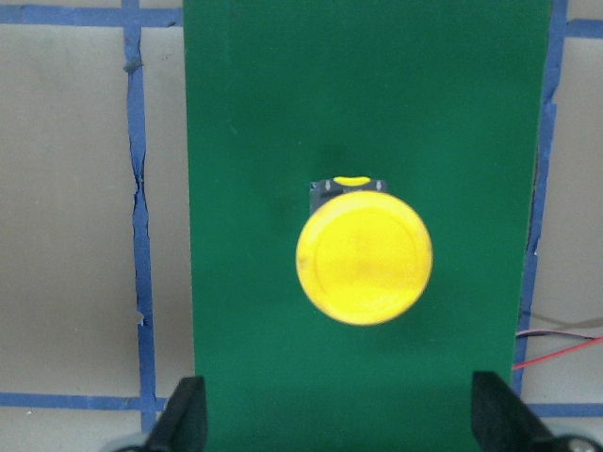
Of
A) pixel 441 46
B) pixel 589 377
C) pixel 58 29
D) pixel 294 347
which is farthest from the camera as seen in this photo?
pixel 589 377

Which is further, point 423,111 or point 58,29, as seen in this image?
point 58,29

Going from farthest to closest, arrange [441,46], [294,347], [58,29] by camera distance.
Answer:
[58,29] → [294,347] → [441,46]

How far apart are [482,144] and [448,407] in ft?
0.407

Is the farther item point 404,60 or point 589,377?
point 589,377

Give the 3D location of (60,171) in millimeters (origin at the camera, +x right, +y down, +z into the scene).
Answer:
(-146, -33, 262)

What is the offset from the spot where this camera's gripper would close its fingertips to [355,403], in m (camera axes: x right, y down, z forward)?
(0.013, 0.027, 0.050)

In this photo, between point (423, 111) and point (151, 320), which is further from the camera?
point (151, 320)

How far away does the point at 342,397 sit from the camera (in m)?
0.209

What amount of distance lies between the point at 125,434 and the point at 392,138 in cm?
26.0

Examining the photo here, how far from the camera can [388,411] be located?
8.31 inches

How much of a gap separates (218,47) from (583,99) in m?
0.209

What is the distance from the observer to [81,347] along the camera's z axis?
0.283 metres

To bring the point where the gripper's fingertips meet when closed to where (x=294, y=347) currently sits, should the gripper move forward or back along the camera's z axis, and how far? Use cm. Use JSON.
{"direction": "forward", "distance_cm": 4.4}

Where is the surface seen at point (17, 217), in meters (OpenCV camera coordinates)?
(-0.175, -0.006, 0.268)

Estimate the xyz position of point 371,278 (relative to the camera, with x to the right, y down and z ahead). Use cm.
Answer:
(2.3, 1.8, 14.9)

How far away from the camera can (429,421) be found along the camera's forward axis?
211mm

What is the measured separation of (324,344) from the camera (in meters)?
0.204

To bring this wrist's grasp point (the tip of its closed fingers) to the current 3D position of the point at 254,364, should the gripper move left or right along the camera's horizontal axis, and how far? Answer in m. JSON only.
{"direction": "left", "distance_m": 0.034}

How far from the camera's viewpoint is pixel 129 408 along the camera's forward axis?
11.43 inches

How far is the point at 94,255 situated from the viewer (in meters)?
0.272

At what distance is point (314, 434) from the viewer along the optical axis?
21.3 centimetres

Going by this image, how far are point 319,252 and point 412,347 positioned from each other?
3.40 inches

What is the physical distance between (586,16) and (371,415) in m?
0.246

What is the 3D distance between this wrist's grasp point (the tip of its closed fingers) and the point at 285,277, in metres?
0.055

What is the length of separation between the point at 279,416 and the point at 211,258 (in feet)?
0.276

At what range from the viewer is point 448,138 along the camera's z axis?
0.188 m
